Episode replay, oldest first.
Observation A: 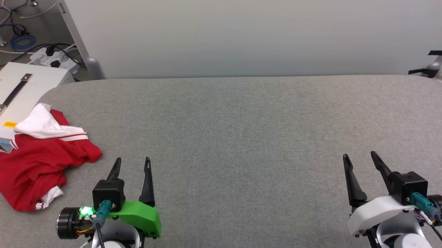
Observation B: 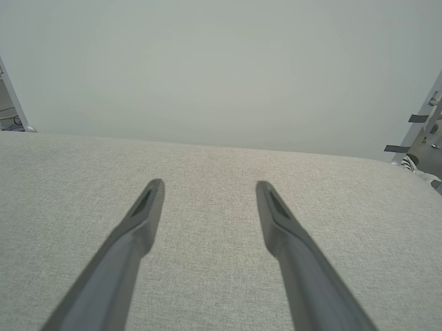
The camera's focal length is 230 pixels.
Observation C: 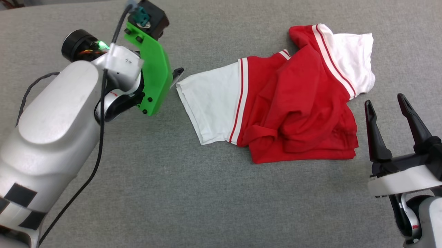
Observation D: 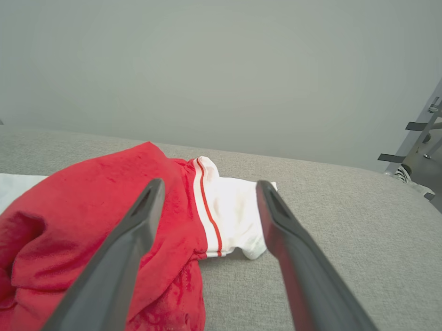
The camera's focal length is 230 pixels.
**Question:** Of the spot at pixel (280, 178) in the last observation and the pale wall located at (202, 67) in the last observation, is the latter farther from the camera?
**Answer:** yes

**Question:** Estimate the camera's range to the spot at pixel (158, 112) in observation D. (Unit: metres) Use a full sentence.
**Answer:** Measured from the camera, the spot at pixel (158, 112) in observation D is 0.602 meters away.

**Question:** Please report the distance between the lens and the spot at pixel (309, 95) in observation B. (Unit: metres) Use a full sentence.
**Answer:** The estimated depth of the spot at pixel (309, 95) in observation B from the camera is 0.611 meters.

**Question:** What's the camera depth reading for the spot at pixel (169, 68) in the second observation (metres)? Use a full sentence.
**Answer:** The spot at pixel (169, 68) in the second observation sits 0.595 meters from the camera.

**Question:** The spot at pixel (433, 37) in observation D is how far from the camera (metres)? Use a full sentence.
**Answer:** The camera depth at the spot at pixel (433, 37) in observation D is 0.458 meters.

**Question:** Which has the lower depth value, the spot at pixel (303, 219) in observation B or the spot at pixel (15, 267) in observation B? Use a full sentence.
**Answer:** Weighing the spot at pixel (303, 219) in observation B against the spot at pixel (15, 267) in observation B for camera distance, the nearer is the spot at pixel (15, 267) in observation B.

